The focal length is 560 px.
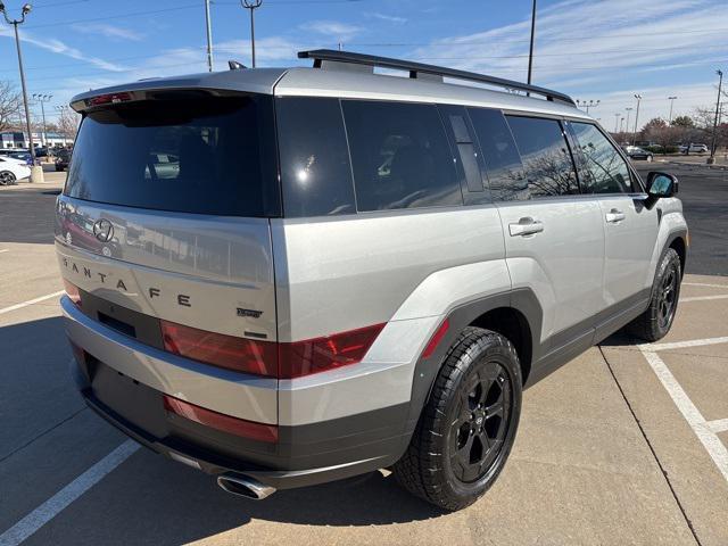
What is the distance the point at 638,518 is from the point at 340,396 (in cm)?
164

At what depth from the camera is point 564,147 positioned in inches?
134

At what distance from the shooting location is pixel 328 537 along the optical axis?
8.11 feet

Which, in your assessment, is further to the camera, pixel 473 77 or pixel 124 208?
pixel 473 77

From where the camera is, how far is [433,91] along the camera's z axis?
2535 millimetres

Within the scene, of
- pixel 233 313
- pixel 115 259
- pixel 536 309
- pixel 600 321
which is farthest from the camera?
pixel 600 321

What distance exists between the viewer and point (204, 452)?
84.8 inches

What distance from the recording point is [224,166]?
1.99 metres

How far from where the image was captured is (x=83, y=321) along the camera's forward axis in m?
2.63

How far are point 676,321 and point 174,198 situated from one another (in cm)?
521

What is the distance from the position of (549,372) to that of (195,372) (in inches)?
83.8

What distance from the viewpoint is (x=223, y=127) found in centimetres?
202

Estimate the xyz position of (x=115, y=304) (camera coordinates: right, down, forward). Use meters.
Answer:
(-1.06, 0.13, 2.37)

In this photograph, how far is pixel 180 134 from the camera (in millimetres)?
2176

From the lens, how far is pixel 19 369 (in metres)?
4.23

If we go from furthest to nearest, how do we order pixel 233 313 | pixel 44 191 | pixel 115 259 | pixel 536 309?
pixel 44 191, pixel 536 309, pixel 115 259, pixel 233 313

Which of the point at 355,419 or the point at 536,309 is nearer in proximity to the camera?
the point at 355,419

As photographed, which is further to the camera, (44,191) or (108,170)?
(44,191)

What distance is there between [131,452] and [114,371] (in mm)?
910

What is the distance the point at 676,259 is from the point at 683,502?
2711 millimetres

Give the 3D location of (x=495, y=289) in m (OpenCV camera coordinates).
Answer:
(0.59, 0.07, 2.52)

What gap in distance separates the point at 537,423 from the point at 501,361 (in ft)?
3.51

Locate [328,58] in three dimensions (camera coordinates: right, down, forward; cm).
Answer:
(-14, -86, 223)
